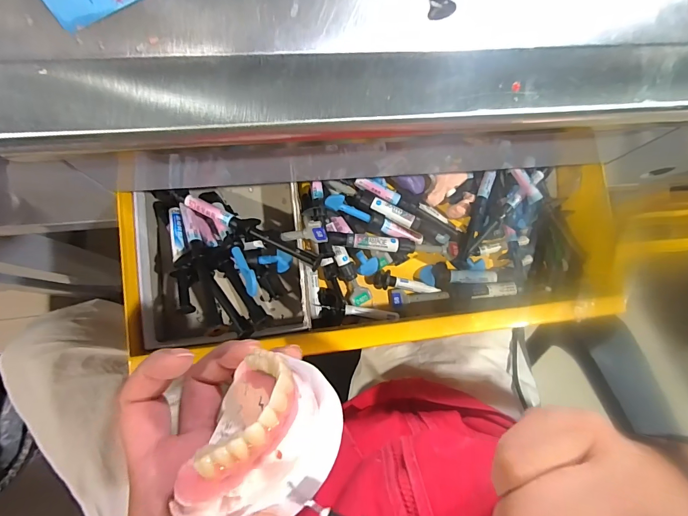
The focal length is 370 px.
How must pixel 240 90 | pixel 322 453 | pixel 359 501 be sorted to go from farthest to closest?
pixel 359 501 > pixel 240 90 > pixel 322 453

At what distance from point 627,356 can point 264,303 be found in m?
0.365

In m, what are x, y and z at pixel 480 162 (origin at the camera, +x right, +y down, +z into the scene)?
(0.130, -0.091, 0.351)

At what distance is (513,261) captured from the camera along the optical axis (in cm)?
35.5

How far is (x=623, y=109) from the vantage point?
198mm

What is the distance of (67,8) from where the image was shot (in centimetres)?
16.0

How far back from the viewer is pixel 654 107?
0.197m

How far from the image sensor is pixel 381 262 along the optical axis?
340mm

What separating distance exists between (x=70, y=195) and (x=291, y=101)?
0.507 m

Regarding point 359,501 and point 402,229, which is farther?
point 402,229

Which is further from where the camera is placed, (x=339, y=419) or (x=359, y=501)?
(x=359, y=501)

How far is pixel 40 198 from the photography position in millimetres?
492

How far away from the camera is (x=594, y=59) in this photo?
0.189m

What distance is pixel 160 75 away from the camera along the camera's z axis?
0.163m

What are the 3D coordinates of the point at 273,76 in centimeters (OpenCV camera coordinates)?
(-3.2, -8.3, 16.8)

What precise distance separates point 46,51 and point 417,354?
0.389m

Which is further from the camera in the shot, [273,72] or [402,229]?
[402,229]

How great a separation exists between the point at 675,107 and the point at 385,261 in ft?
0.710

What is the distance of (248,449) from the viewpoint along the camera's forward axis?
129 mm

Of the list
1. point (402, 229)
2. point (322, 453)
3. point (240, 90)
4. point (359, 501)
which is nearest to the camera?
point (322, 453)

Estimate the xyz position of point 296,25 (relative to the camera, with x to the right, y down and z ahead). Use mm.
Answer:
(-22, -108, 171)

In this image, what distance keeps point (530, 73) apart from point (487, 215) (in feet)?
0.600

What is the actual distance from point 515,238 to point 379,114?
0.232 metres
